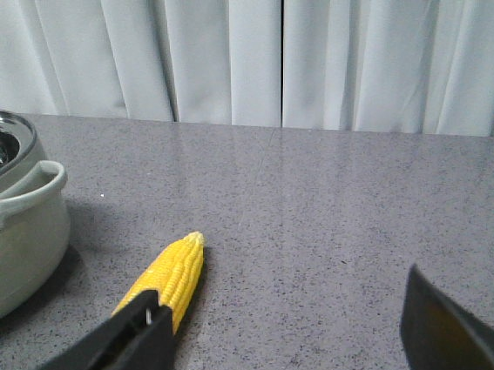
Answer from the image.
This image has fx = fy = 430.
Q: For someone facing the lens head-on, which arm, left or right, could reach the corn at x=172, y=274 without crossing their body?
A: right
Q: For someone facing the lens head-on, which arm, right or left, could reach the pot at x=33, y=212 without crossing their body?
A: right
